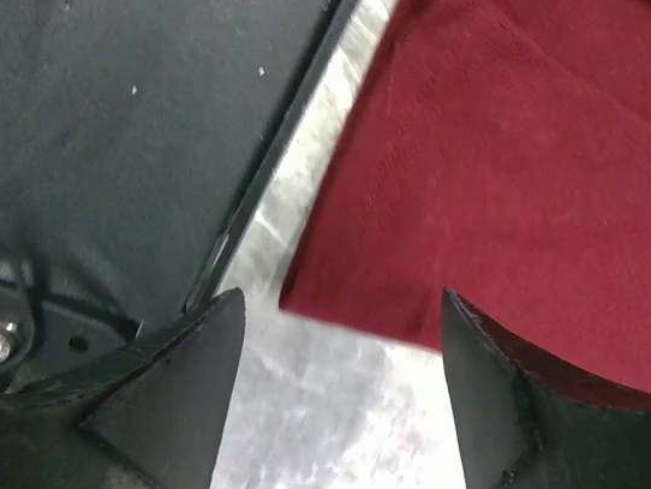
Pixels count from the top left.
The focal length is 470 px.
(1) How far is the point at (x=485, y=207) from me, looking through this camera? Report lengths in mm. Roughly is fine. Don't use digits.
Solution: One hundred fifty-eight millimetres
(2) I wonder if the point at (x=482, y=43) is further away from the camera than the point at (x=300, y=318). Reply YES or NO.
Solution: NO
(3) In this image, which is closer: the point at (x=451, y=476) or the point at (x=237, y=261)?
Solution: The point at (x=237, y=261)
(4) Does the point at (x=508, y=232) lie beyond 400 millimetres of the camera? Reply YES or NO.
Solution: NO
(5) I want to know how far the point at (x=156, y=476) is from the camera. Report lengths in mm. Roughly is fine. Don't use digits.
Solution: Ninety-one millimetres
